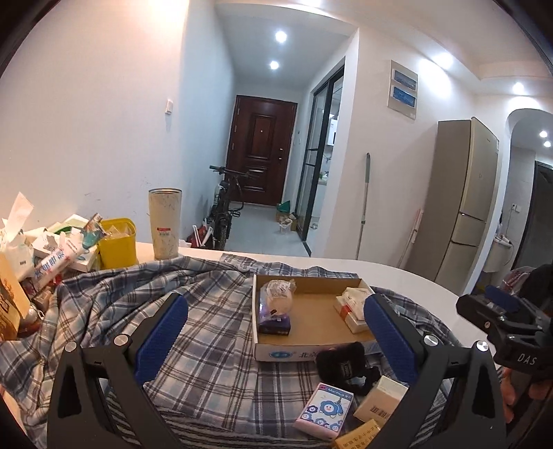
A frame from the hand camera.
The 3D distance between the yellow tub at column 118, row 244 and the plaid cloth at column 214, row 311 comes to 0.253 m.
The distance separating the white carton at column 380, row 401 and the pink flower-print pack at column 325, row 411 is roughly 0.064 m.
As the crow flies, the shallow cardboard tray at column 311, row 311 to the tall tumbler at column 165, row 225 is 0.368 m.
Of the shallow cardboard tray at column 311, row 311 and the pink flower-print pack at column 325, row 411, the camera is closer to the pink flower-print pack.
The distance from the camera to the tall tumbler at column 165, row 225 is 0.442 m.
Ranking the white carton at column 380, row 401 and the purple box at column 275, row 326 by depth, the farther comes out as the purple box.
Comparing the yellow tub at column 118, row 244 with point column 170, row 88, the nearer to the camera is the yellow tub at column 118, row 244.
